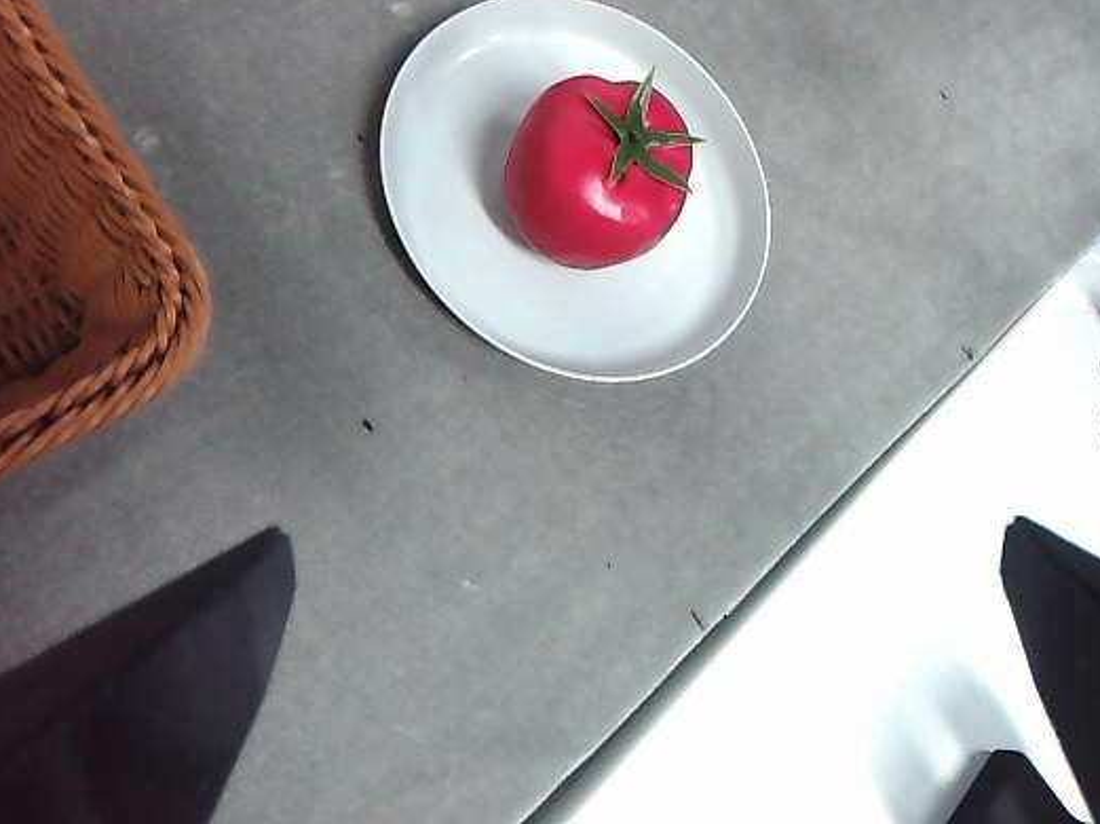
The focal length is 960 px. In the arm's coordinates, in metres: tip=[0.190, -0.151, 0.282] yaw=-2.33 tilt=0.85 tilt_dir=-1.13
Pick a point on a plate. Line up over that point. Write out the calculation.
Plate: at (469, 254)
Spot straight below the gripper: (375, 680)
Offset right in the image ≈ 0.019 m
Offset up in the image ≈ 0.171 m
Image right, in the arm's axes = (cos(yaw), sin(yaw)) = (cos(-2.33), sin(-2.33)) = (-0.688, -0.725)
Image up, in the arm's axes = (-sin(yaw), cos(yaw)) = (0.725, -0.688)
Move = offset right * image right + offset up * image up = 0.019 * (-0.688, -0.725) + 0.171 * (0.725, -0.688) = (0.111, -0.131) m
Goal = tip + move = (0.190, -0.151) + (0.111, -0.131) = (0.301, -0.282) m
Distance to move = sqrt(0.111^2 + (-0.131)^2) = 0.172 m
Lined up before the move (within 0.02 m)? 0.172 >= 0.02, so no
